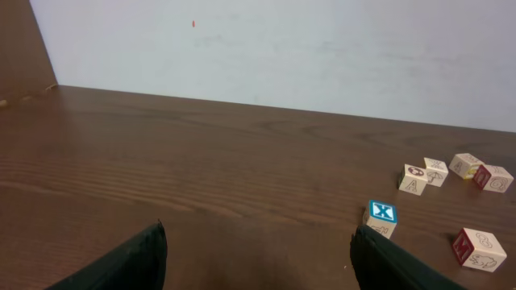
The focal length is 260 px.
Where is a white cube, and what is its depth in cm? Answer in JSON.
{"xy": [464, 164], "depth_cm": 41.6}
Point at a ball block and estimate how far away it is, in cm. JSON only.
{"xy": [436, 166], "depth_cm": 39.1}
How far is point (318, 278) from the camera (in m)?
0.260
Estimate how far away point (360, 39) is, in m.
0.518
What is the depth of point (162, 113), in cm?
54.7
